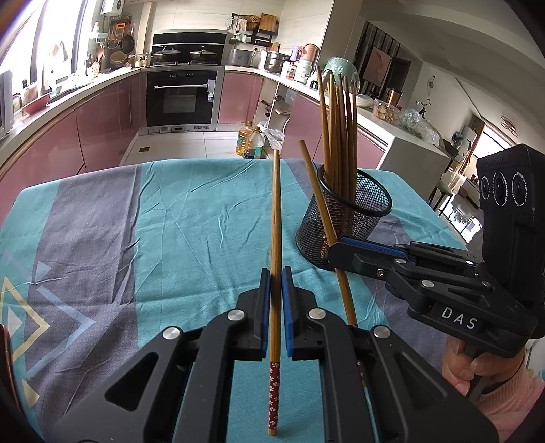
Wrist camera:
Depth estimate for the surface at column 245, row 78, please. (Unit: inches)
74.4 in
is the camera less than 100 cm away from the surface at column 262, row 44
no
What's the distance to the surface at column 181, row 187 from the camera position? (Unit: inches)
11.2 in
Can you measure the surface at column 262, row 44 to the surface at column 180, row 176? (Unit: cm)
278.4 cm
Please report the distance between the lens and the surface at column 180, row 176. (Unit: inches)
11.7 in
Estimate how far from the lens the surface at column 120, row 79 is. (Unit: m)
0.990 m
